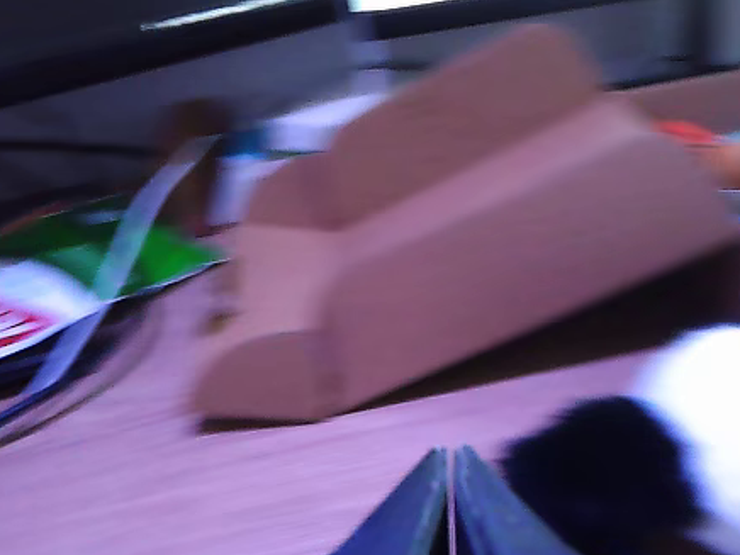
[request] The spot at pixel [606, 443] — depth?
A: 5.2 in
B: 8.9 in
C: 15.2 in
[reply] B
[request] Could you estimate how far the spot at pixel [735, 26] is from the camera?
A: 52.6 in
B: 26.3 in
[reply] B
[request] Estimate how far from the lens the spot at pixel [367, 386] is.
A: 3.4 in
B: 13.5 in
C: 6.8 in
D: 26.7 in
[reply] B
[request] Is the separation between the spot at pixel [34, 384] and the camera under 9 in?
A: No
B: Yes
[reply] A
[request] Measure the straight-line distance from the spot at pixel [213, 386] to the spot at pixel [735, 26].
A: 11.0 in
B: 22.7 in
[reply] B
[request] Tell me how far into the scene the spot at pixel [622, 241] sits, measured from the camera.
A: 24.5 in
B: 17.3 in
C: 12.1 in
D: 34.9 in
[reply] C
[request] I want to know how far the spot at pixel [221, 442] is from the camera.
A: 29.8 in
B: 13.7 in
[reply] B
[request] what is distance between the spot at pixel [221, 442] and the spot at pixel [606, 443]
A: 7.4 in
B: 61.5 in
C: 14.9 in
D: 30.3 in
[reply] A
